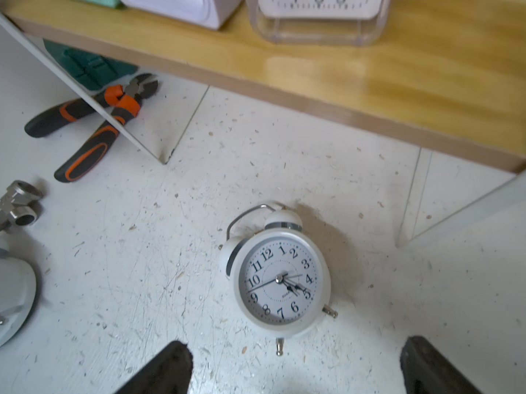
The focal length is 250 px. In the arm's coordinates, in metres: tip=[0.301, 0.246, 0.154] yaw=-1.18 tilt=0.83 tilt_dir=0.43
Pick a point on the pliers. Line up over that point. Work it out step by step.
Pliers: at (125, 99)
Spot straight below the gripper: (299, 336)
Offset right in the picture ≈ -0.209 m
Offset up in the picture ≈ 0.241 m
Picture right, in the arm's axes = (cos(yaw), sin(yaw)) = (cos(-1.18), sin(-1.18)) = (0.381, -0.925)
Picture up, in the arm's axes = (-sin(yaw), cos(yaw)) = (0.925, 0.381)
Move = offset right * picture right + offset up * picture up = -0.209 * (0.381, -0.925) + 0.241 * (0.925, 0.381) = (0.143, 0.285) m
Goal = tip + move = (0.301, 0.246) + (0.143, 0.285) = (0.444, 0.531) m
Distance to move = sqrt(0.143^2 + 0.285^2) = 0.319 m
Lined up already (within 0.02 m)? 0.319 >= 0.02, so no
